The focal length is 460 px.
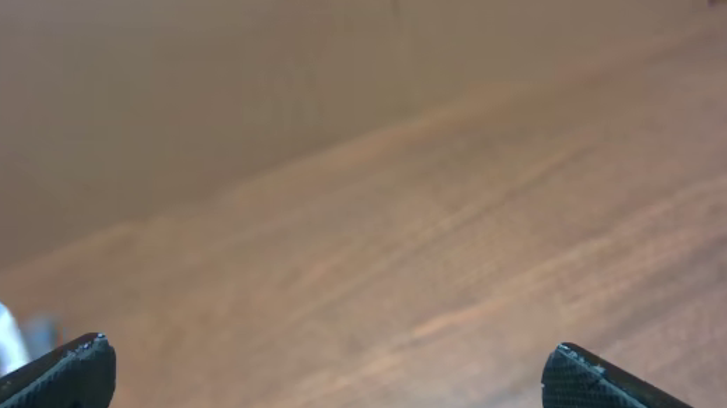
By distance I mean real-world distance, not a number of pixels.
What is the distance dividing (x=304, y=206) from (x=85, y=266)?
26.3 cm

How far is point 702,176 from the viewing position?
44.3cm

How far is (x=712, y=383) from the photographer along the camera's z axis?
27.3cm

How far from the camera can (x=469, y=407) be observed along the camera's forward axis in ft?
0.93

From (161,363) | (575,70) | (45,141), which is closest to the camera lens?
(161,363)

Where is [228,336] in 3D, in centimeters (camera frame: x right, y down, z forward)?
(-11.2, 11.0, 37.0)

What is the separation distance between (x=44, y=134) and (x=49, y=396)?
53.8 cm

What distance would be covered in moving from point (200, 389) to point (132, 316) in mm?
133

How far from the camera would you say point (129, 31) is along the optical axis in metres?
0.49

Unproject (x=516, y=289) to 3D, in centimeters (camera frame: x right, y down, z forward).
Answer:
(11.8, 6.7, 36.1)

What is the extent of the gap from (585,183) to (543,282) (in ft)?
0.51

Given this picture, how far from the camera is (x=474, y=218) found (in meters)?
0.45

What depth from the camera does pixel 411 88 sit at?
690 millimetres

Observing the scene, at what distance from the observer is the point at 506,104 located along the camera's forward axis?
67.9 cm

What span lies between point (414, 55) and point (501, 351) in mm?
475

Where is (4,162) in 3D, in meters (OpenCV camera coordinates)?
(-0.409, -0.047, 0.486)

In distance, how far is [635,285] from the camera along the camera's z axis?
34.4 cm

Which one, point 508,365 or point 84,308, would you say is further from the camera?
point 84,308

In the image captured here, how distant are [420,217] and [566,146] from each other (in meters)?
0.21

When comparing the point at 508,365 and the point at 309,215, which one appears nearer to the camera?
the point at 508,365

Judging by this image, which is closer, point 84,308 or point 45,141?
point 84,308

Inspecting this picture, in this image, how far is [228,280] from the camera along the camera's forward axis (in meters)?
0.44

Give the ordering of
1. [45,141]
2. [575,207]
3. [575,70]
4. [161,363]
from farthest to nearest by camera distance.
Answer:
[575,70], [45,141], [575,207], [161,363]
